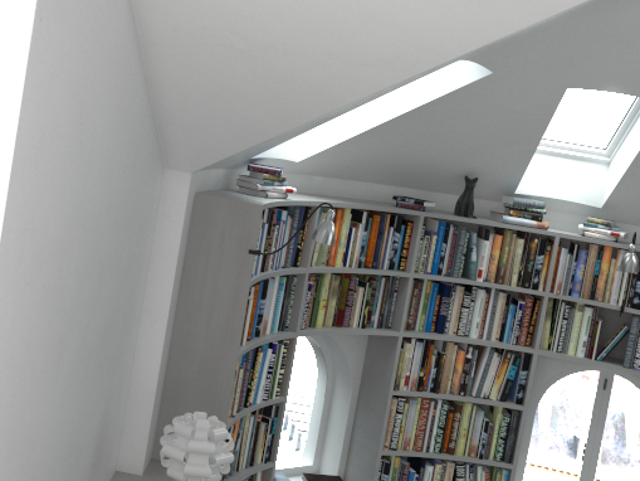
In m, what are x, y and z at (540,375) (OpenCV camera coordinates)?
(1.49, 0.91, 7.72)

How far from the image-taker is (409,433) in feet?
23.9

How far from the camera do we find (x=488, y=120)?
6.59 meters

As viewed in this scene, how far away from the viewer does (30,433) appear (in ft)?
11.0

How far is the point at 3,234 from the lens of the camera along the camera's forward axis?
2.64 metres

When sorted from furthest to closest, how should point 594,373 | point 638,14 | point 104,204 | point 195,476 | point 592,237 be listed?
point 594,373, point 592,237, point 638,14, point 195,476, point 104,204

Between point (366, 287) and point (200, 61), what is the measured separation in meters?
3.15

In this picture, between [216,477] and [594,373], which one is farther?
[594,373]

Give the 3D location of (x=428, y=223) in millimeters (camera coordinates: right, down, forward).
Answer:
(699, -113, 7306)

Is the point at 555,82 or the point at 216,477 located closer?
the point at 216,477

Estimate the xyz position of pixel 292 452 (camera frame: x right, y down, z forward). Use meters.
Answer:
(-0.72, 5.38, 28.71)

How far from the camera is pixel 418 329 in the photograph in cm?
725

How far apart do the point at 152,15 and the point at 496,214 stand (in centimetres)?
405

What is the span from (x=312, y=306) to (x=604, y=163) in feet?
7.29

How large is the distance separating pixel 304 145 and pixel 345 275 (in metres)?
0.88

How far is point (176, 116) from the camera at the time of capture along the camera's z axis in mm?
4589

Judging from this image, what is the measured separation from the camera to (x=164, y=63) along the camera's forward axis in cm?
412

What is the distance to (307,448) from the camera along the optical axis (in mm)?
17748

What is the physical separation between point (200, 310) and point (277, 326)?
2.95ft

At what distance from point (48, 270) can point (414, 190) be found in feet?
14.6

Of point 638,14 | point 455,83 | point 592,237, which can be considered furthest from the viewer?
point 592,237

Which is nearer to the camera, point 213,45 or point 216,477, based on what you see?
point 213,45

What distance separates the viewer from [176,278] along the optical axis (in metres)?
5.37
